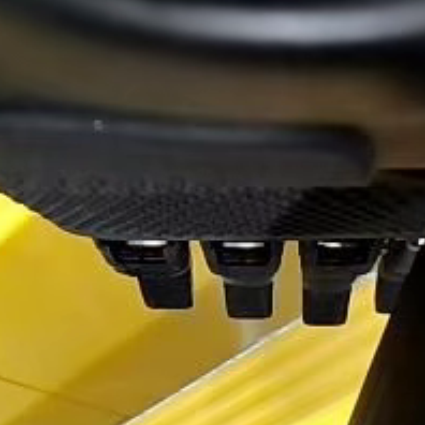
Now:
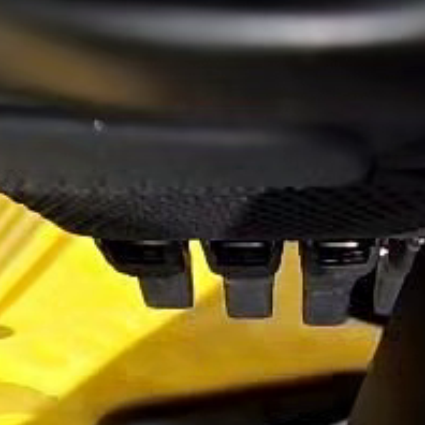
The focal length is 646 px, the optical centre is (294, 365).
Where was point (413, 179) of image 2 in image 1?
on the gripper
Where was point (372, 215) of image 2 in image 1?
on the gripper
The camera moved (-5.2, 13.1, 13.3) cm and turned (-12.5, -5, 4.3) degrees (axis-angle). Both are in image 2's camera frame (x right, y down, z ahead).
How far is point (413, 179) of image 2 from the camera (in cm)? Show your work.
Same point in image 1: it moves with the camera, so can't triangulate
Depth by eye ≈ 7.5 cm
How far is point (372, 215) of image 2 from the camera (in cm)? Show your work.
Same point in image 1: it moves with the camera, so can't triangulate
Depth by eye ≈ 8.3 cm
